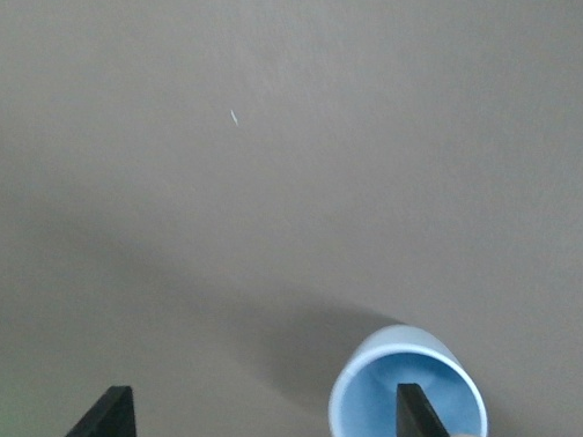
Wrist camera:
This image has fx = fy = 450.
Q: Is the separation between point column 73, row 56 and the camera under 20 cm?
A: no
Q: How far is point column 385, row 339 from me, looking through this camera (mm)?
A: 288 mm
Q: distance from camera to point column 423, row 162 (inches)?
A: 12.8 in
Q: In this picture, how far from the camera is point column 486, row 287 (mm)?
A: 313 mm
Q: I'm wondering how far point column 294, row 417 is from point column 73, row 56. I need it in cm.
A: 35.2 cm
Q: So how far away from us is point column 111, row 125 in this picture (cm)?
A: 38.0 cm
